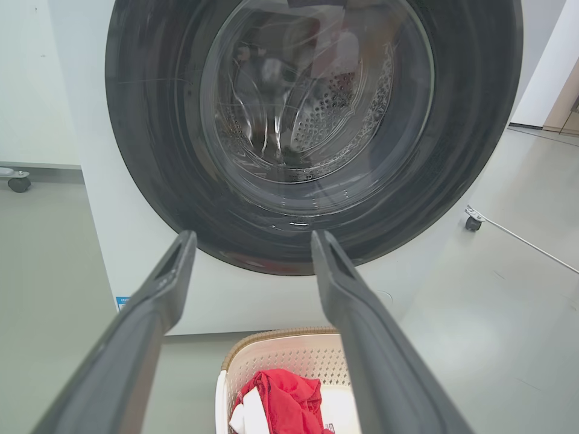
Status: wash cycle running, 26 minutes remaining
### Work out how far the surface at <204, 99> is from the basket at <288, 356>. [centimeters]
44.1

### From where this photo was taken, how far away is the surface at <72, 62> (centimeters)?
30.0

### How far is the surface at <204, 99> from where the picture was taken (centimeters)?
36.5

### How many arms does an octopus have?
An octopus has eight arms.

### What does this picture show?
A gripper with two grey fingers faces the round door of a white front-loading washing machine, with a light-coloured basket of red and white fabric below it.

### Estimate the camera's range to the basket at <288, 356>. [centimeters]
51.9

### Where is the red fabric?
In the basket

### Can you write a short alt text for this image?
Gripper in front of a washing machine with a laundry basket below.

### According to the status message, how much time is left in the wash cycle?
There are 26 minutes remaining in the wash cycle.

